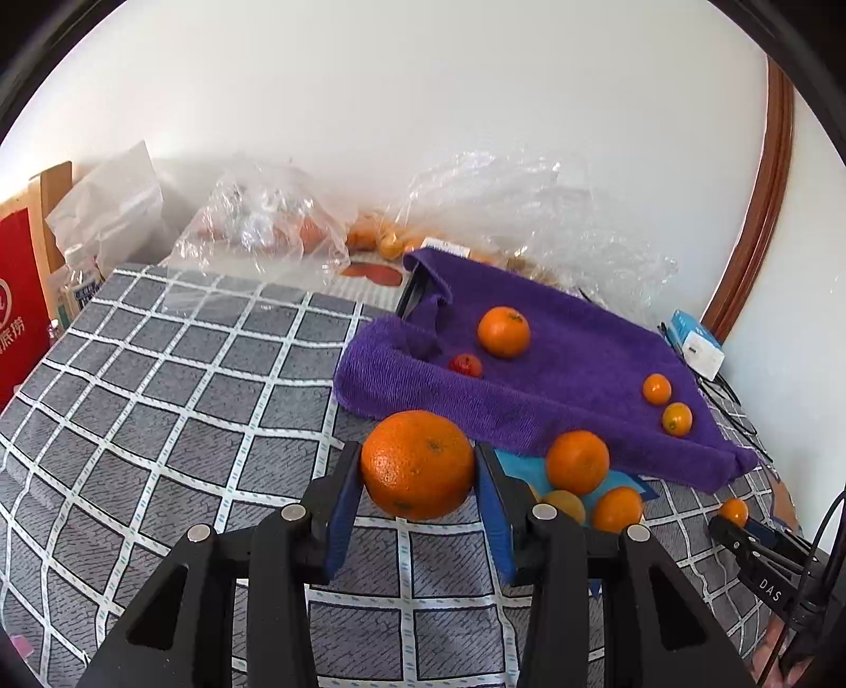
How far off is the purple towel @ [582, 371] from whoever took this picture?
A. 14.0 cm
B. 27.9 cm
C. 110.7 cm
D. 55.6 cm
B
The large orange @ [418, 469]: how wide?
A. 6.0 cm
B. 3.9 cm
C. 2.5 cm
B
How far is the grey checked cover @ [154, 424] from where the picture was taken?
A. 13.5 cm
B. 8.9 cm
A
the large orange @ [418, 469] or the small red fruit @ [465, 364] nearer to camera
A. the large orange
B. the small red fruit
A
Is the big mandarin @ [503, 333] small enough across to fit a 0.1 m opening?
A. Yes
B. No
A
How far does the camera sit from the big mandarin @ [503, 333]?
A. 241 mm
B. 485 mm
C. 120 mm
A
